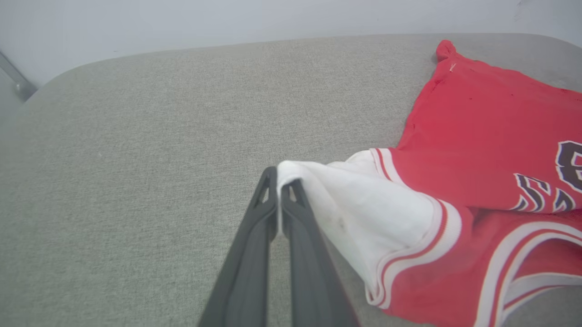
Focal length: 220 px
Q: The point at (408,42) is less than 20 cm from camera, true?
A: nope
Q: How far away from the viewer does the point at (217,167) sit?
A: about 21.0 cm
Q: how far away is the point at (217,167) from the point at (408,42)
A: about 38.9 cm
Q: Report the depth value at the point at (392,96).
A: about 27.4 cm
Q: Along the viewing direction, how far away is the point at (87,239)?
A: about 17.2 cm
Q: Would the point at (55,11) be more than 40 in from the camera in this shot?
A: nope
